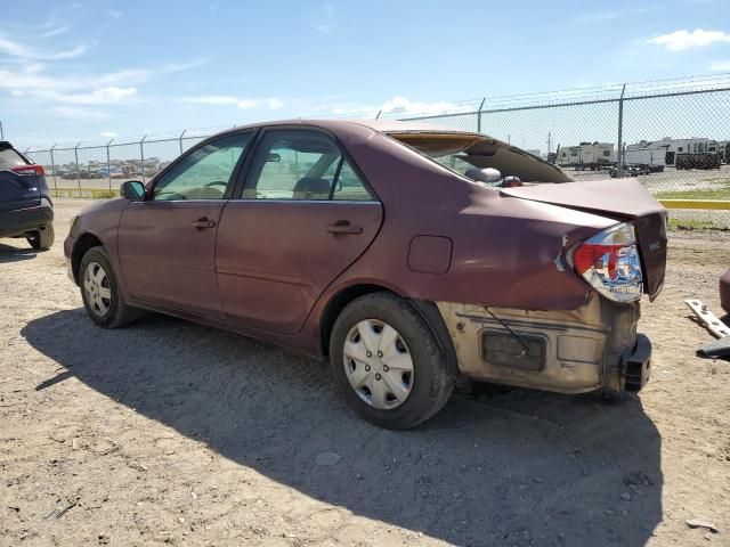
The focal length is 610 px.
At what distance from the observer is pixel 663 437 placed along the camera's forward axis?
3.10 metres

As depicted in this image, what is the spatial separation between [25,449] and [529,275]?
2653 millimetres

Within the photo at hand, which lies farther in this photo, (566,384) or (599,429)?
(599,429)

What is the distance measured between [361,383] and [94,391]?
1.78 m

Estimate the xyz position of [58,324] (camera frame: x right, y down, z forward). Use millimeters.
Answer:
(-2629, 436, 5238)

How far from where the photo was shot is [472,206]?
2.81m

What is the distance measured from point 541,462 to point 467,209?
4.10 ft

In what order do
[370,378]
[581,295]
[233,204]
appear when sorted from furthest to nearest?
[233,204]
[370,378]
[581,295]

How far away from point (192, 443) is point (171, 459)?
17cm

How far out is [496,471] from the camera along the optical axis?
282 centimetres

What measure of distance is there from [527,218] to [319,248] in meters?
1.15

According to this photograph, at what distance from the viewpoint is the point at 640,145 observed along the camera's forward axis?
1554 centimetres

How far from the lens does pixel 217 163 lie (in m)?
4.14

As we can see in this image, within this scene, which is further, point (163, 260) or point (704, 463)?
point (163, 260)

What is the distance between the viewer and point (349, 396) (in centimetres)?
330

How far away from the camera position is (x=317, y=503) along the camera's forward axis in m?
2.62

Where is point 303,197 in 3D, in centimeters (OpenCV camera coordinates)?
(-35, -43, 349)

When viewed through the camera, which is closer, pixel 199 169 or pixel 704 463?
pixel 704 463

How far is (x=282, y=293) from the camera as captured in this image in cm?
353

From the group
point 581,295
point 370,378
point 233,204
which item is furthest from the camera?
point 233,204

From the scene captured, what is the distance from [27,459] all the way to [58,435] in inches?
9.6

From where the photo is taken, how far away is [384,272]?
3016mm

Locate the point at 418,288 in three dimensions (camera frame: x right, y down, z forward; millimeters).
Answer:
(253, 74, 2916)
